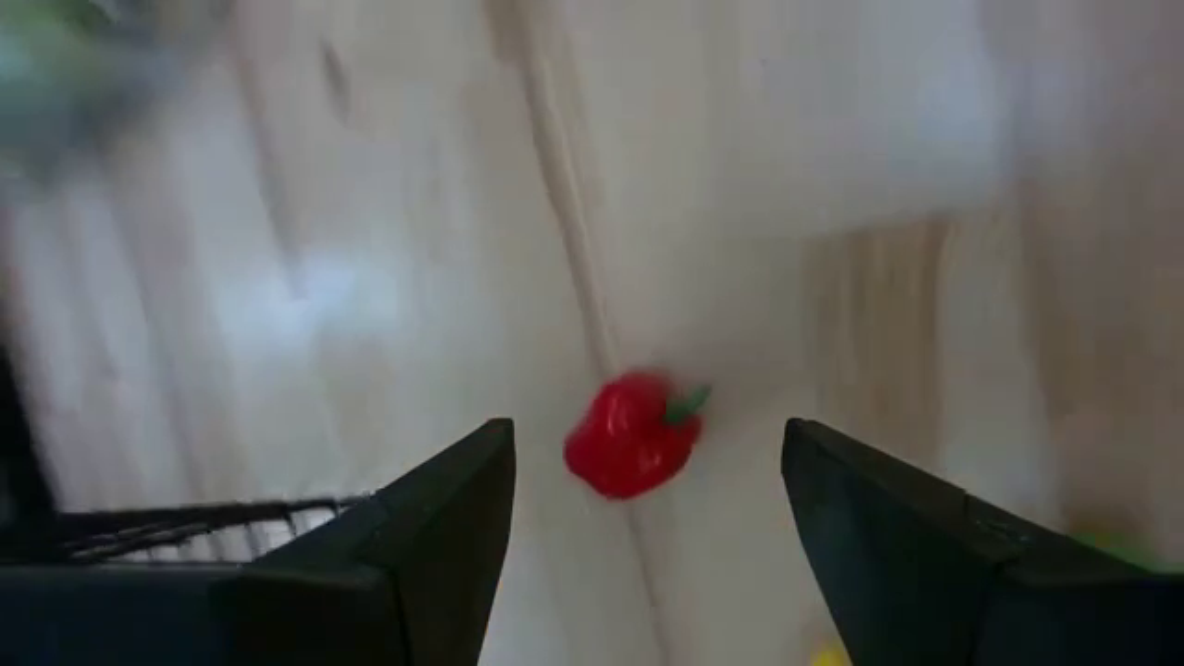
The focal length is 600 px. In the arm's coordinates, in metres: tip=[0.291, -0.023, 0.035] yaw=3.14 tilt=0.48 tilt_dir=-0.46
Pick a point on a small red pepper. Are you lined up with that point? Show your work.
Small red pepper: at (631, 443)
Where the gripper would land: (718, 389)
Error right in the picture ~ -0.015 m
Error up in the picture ~ -0.010 m
Picture right, in the arm's axes = (cos(yaw), sin(yaw)) = (cos(3.14), sin(3.14)) = (-1.000, 0.002)
Picture up, in the arm's axes = (-sin(yaw), cos(yaw)) = (-0.002, -1.000)
Move = error right * picture right + error up * picture up = -0.015 * (-1.000, 0.002) + (-0.010) * (-0.002, -1.000) = (0.015, 0.010) m
Target = tip + move = (0.291, -0.023) + (0.015, 0.010) = (0.306, -0.013) m
Length of the move = sqrt(0.015**2 + 0.010**2) = 0.018 m
Lined up (within 0.02 m)? 0.018 < 0.02, so yes
